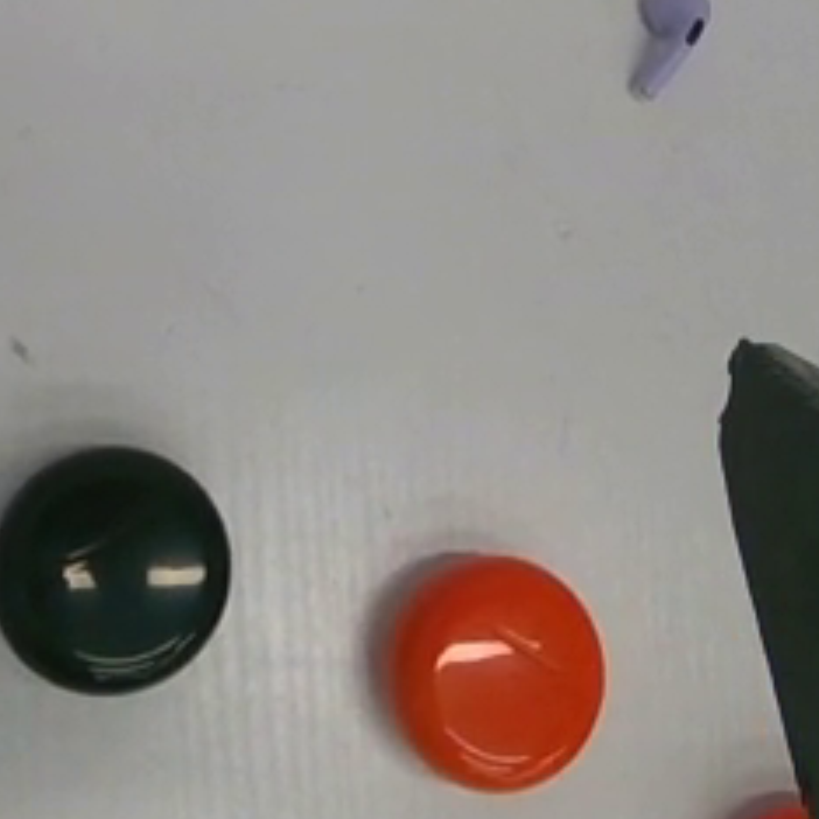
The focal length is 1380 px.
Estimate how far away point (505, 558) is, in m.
0.302
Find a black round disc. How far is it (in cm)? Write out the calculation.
Location: (113, 561)
Endpoints: (110, 449), (110, 691)
Apparent size = 691 − 449 = 242 px
Real size ≈ 4.7 cm
Depth = focal length × real size / apparent size = 1380 × 4.7 / 242 = 26.8 cm
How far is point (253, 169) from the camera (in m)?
0.317
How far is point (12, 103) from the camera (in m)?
0.303
